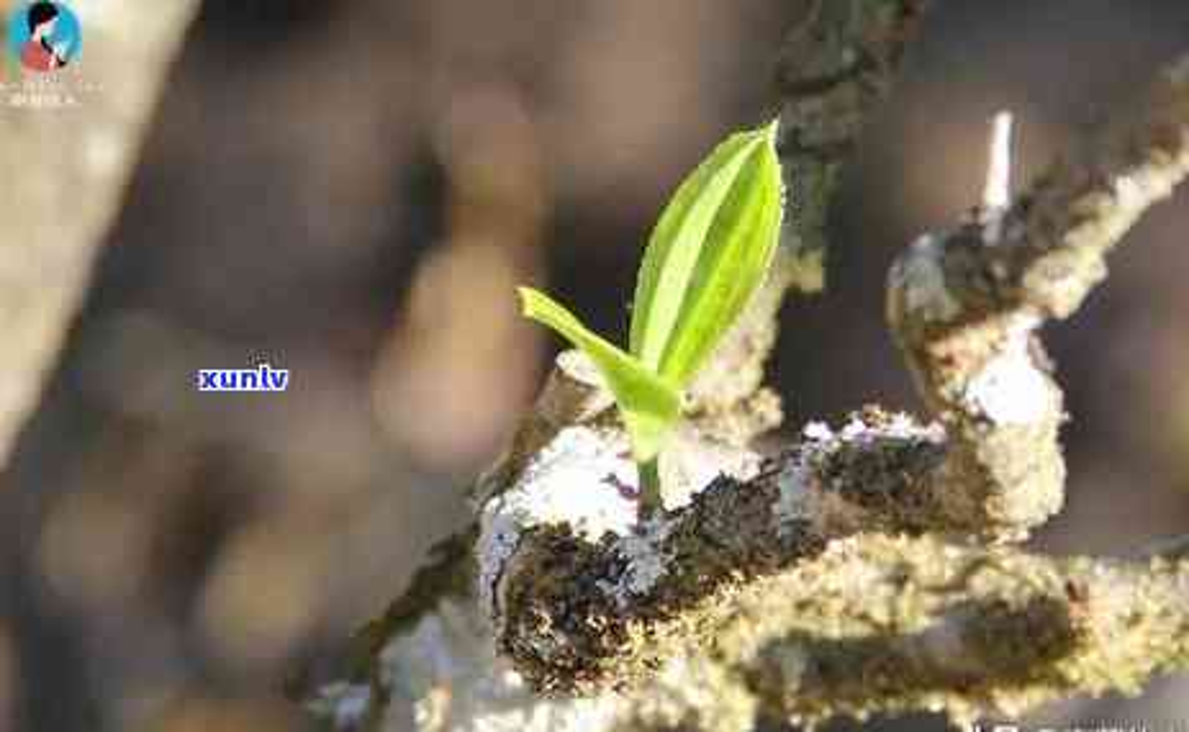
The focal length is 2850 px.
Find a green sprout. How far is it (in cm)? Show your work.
Position in the image: (684, 291)
Edges: (643, 512), (766, 127)
Size in the image = sqrt((766 - 643)**2 + (512 - 127)**2) = 404 px
Real size ~ 3.1 cm
Depth = focal length * real size / size in the image = 2850 * 3.1 / 404 = 21.9 cm
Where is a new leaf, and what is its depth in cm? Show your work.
Position in the image: (617, 376)
Edges: (530, 288), (666, 432)
Size in the image = sqrt((666 - 530)**2 + (432 - 288)**2) = 198 px
Real size ~ 1.5 cm
Depth = focal length * real size / size in the image = 2850 * 1.5 / 198 = 21.6 cm
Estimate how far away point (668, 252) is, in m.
0.221
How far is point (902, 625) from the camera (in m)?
0.281
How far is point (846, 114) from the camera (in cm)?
27.8
